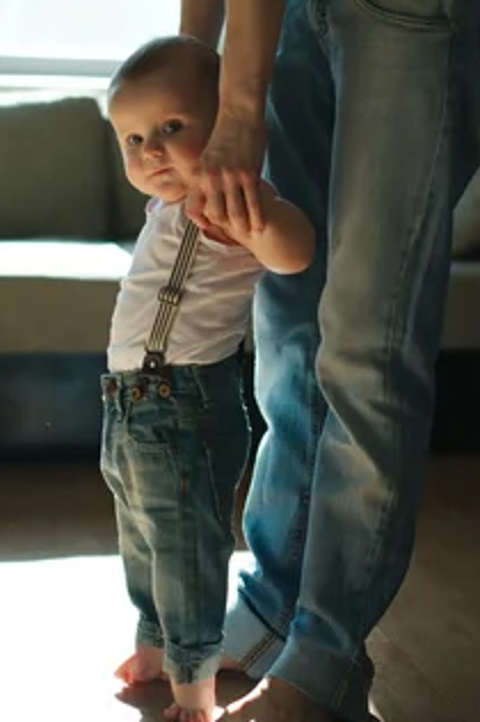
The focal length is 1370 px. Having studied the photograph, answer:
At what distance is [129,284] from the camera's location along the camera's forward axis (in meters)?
1.43

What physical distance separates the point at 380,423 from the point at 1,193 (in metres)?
2.01

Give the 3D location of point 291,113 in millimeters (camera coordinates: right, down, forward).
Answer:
(56, -271, 1483)

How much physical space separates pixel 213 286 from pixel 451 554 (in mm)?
937

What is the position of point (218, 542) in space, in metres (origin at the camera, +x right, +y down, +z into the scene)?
(-0.02, 0.18, 1.41)

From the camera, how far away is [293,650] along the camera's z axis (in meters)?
1.45

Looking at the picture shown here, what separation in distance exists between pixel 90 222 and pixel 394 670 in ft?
6.07

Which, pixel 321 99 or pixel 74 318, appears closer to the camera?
pixel 321 99

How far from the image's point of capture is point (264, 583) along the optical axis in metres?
1.62

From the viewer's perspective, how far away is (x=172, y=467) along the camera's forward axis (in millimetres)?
1378

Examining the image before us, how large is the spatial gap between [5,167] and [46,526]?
1.21 m

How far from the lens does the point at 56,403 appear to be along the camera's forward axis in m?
2.64

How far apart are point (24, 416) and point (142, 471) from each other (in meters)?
1.28

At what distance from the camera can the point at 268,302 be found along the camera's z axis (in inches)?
61.6

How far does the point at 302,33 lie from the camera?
4.77 ft

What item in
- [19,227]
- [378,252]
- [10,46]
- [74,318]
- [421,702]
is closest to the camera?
[378,252]

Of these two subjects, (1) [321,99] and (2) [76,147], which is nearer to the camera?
(1) [321,99]

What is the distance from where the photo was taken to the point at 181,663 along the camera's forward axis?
57.4 inches

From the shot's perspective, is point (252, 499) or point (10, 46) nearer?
point (252, 499)

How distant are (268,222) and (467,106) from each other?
0.76 feet

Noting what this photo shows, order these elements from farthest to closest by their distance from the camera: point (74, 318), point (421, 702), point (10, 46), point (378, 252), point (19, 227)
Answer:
point (10, 46) → point (19, 227) → point (74, 318) → point (421, 702) → point (378, 252)

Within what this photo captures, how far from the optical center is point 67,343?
2601mm

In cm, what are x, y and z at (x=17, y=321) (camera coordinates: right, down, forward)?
(-42, -8, 258)
